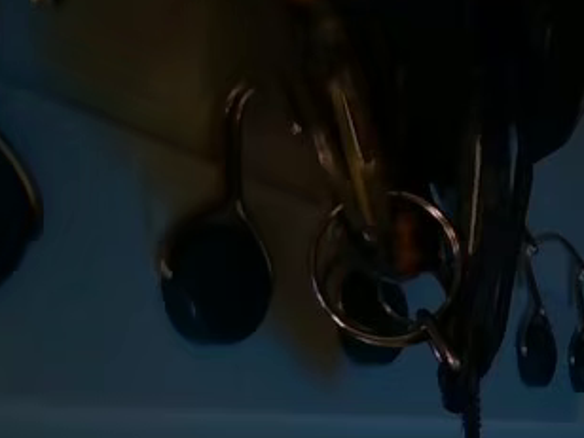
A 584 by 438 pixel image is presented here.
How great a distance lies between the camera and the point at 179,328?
11.8cm

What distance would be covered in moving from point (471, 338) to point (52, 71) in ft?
0.209

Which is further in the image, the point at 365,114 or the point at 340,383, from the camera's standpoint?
the point at 340,383

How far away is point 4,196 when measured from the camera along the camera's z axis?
9.9cm

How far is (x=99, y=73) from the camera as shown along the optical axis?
0.361 ft

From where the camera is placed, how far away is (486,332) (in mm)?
92

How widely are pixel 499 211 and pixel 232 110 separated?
0.056 meters

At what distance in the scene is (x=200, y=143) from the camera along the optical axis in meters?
0.123

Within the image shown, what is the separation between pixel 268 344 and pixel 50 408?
1.52 inches

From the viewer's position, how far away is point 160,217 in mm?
117

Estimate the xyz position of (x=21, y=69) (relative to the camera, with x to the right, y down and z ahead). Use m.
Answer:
(-0.033, -0.018, 0.100)

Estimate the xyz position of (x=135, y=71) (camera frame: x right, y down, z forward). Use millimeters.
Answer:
(-22, -21, 115)

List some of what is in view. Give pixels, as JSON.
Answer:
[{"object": "metal key ring", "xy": [383, 272]}]

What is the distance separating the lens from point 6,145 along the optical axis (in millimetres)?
99

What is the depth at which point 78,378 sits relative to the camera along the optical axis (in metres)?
0.106

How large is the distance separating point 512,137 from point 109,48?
59mm

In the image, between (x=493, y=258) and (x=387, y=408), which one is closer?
(x=493, y=258)
